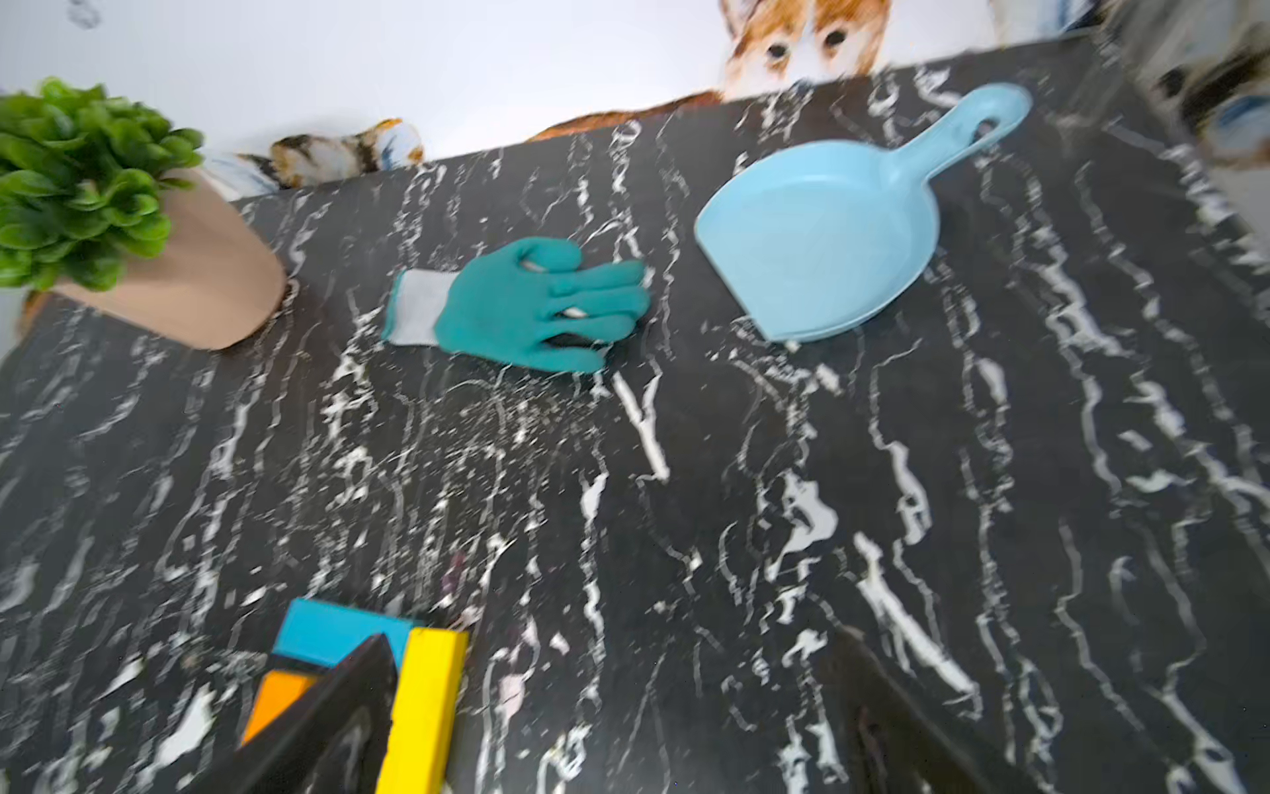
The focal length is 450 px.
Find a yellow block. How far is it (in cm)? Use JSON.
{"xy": [412, 720], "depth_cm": 23.8}
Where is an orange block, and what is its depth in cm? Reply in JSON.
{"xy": [284, 685], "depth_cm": 26.2}
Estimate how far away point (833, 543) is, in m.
0.241
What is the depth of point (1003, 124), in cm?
27.8
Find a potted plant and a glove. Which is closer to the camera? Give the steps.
Potted plant: pixel (121, 233), depth ≈ 29.2 cm
Glove: pixel (522, 285), depth ≈ 33.7 cm
Compare the depths: 29.2 < 33.7
Closer to the camera: potted plant
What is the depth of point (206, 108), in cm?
48.2
